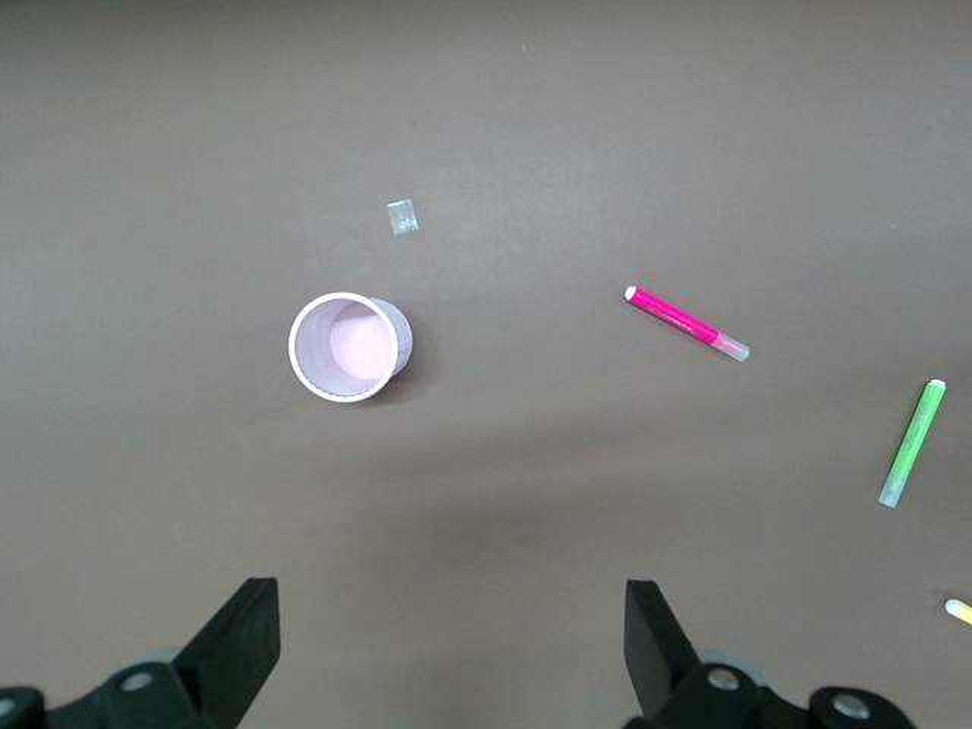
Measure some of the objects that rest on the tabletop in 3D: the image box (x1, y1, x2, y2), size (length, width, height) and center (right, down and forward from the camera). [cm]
- white cup: [289, 292, 413, 402], [9.9, 9.0, 9.0], [-11.5, -1.6, 53.4] cm

